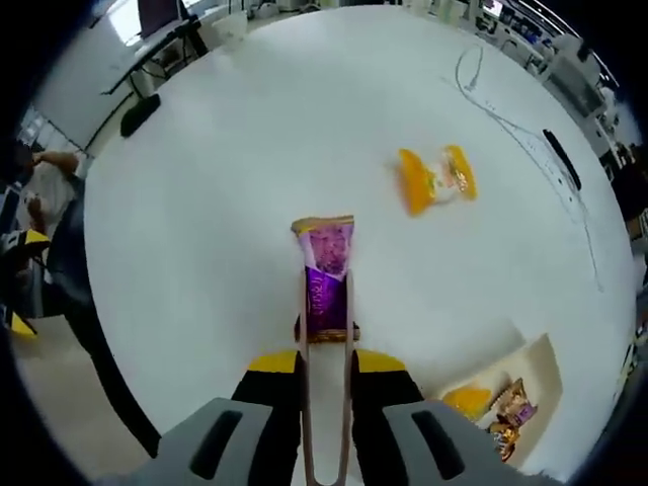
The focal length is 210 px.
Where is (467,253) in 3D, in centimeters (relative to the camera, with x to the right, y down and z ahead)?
(11.3, 0.2, 14.6)

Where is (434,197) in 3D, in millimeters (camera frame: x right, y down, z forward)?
(81, -39, 143)

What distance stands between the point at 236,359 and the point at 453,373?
0.17 m

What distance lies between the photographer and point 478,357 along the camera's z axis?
12.7 centimetres

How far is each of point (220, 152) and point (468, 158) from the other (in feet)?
0.81

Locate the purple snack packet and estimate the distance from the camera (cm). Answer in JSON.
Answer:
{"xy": [327, 278], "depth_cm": 12.9}

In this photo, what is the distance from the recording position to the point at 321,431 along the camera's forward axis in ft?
0.40

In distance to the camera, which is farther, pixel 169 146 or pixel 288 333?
pixel 169 146

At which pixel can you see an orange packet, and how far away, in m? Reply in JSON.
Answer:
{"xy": [435, 178], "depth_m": 0.141}

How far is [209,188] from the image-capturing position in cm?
17.1

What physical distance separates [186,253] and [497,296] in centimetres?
27.0

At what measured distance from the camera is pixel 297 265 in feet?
0.49

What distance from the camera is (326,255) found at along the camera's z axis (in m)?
0.13

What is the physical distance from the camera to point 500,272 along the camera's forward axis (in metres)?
0.14

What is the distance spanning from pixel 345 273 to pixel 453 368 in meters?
0.12

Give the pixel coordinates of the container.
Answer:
(537, 390)

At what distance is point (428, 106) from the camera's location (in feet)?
0.60

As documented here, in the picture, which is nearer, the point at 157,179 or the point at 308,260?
the point at 308,260

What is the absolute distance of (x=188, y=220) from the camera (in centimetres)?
16.5

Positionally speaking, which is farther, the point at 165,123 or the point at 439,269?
the point at 165,123
